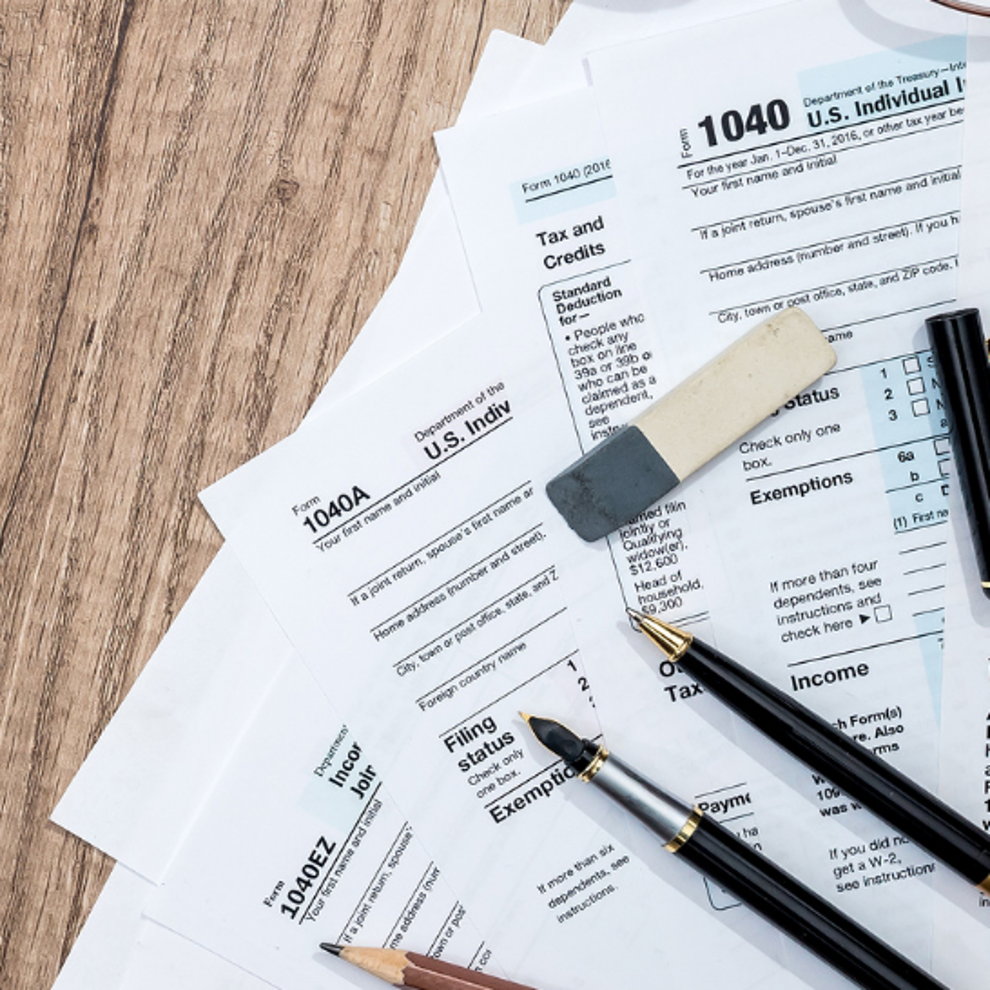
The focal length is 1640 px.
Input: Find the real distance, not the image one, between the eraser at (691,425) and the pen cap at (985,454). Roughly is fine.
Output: 6 cm
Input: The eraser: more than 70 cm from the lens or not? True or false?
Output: false
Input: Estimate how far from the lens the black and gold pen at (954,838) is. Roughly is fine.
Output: 31 cm
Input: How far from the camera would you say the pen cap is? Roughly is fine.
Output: 31 cm
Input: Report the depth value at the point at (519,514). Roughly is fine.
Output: 31 cm
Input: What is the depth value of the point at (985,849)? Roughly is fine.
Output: 31 cm
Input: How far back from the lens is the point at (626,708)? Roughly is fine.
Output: 32 cm
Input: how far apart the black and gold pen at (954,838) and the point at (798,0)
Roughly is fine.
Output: 16 cm
